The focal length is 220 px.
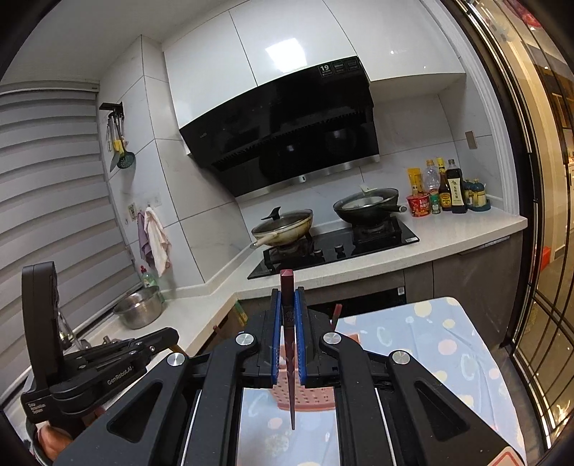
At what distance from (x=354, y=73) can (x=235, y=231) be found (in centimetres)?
105.7

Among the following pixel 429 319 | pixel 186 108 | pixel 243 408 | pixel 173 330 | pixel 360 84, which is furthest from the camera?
pixel 186 108

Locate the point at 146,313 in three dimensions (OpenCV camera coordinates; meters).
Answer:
(-0.622, 0.317, 0.795)

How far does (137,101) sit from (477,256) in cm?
164.5

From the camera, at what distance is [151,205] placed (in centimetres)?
88.1

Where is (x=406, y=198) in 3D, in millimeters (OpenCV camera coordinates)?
(630, -230, 1060)

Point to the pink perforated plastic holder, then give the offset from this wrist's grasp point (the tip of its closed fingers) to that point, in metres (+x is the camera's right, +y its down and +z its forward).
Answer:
(316, 398), offset (0.049, 0.252, 0.202)

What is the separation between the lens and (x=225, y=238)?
46.82 inches

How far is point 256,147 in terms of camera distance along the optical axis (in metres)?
1.03

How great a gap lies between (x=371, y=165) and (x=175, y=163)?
3.415 feet

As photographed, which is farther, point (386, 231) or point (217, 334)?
point (386, 231)

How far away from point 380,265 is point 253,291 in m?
0.49

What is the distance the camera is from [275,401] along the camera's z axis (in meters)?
0.39

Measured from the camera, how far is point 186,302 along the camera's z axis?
0.93 meters

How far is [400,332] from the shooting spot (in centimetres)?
46.3

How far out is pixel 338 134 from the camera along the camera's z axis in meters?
1.00

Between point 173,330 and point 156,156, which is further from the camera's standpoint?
point 156,156

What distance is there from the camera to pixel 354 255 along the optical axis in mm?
850
